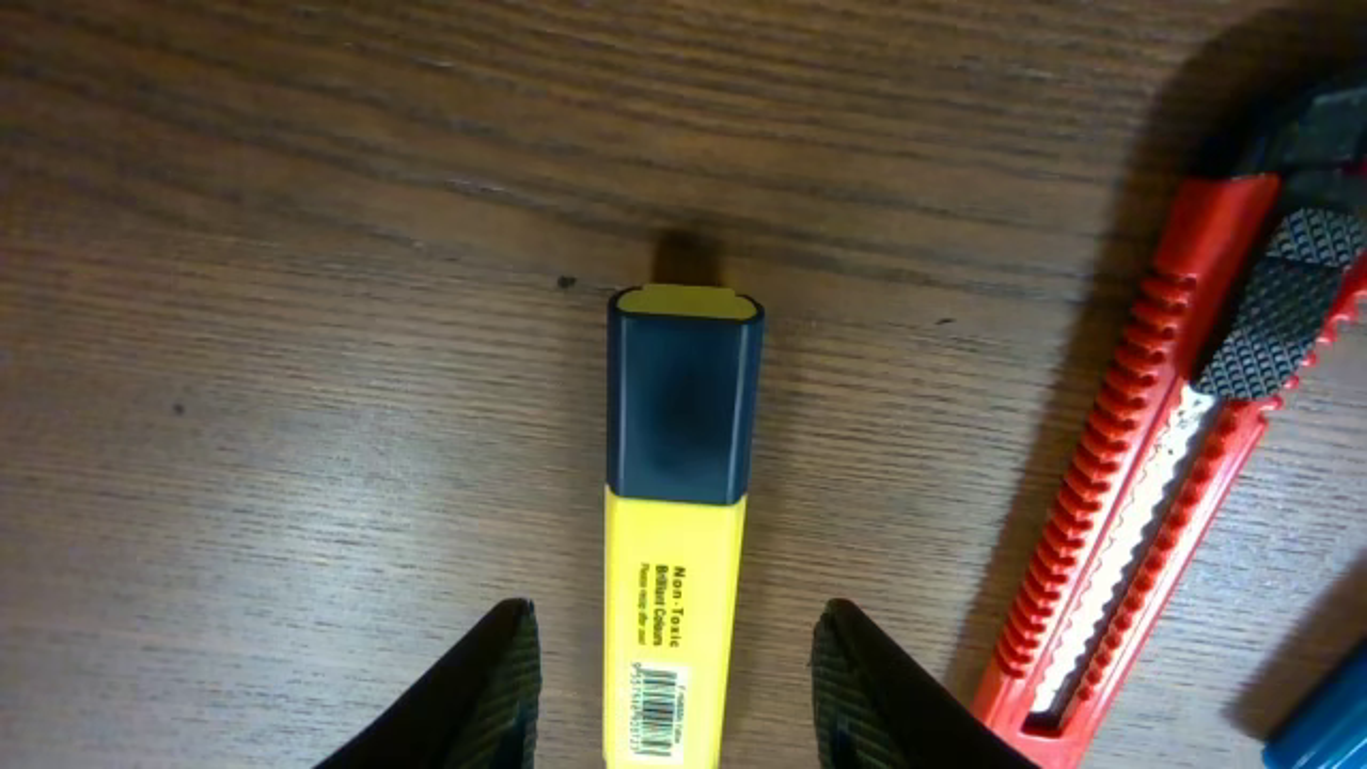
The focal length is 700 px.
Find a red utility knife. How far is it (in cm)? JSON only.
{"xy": [1254, 285], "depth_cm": 10.0}
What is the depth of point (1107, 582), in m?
0.13
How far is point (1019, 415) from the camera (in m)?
0.12
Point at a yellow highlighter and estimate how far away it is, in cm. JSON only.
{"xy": [686, 330], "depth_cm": 10.4}
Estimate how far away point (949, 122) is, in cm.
10.6
